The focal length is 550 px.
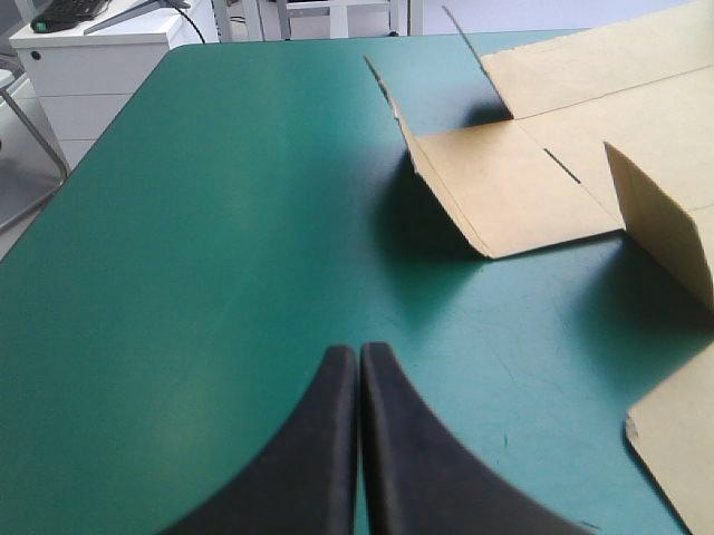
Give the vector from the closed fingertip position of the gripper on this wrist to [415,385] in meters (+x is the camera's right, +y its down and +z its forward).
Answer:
(0.035, 0.052, 0.197)

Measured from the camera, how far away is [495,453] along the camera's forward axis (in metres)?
0.283

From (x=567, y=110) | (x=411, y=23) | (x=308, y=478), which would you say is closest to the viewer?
(x=308, y=478)

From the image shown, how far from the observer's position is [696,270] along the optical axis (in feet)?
1.137

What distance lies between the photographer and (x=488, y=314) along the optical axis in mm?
354

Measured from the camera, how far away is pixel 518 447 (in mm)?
285

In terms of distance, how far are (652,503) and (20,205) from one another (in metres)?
2.320

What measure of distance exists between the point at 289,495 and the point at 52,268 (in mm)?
412

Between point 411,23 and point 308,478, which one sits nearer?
point 308,478

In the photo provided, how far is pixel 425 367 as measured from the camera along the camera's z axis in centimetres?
32.6

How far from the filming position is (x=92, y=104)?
1.591 metres

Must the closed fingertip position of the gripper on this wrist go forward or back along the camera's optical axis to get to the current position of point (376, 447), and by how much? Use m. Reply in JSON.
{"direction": "back", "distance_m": 0.038}

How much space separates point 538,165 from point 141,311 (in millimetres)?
340

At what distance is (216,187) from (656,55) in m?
0.505

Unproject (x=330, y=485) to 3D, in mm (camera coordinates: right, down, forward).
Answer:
(-3, 30, 68)

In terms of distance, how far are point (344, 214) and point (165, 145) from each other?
0.219 meters

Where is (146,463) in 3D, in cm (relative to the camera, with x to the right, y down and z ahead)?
(-10.8, 11.7, 29.2)

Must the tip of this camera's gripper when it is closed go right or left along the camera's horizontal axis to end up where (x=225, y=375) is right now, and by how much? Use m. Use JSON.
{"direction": "left", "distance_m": 0.077}

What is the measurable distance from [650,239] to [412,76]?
1.129 feet

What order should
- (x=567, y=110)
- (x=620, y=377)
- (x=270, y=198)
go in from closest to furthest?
1. (x=620, y=377)
2. (x=270, y=198)
3. (x=567, y=110)

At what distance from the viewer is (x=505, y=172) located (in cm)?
47.5

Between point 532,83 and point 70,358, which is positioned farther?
point 532,83

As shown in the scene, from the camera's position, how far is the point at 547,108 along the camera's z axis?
552mm

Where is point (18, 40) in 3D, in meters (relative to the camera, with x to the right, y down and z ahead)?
(-0.872, -0.522, 1.455)

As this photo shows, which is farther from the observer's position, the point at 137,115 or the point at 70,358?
the point at 137,115

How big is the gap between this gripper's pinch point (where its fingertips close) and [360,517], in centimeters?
17.4

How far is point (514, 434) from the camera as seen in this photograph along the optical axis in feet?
0.953
